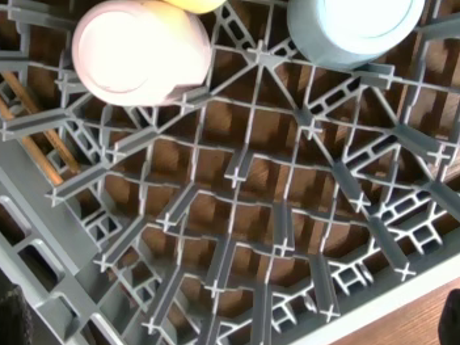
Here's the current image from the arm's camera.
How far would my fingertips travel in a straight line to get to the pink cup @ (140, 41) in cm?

roughly 17.3 centimetres

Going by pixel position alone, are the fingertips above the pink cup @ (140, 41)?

no

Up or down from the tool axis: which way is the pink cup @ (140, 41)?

up

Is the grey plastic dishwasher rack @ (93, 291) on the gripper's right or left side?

left

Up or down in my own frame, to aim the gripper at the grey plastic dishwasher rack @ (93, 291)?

down

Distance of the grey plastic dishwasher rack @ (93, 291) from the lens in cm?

roughly 33.1 centimetres

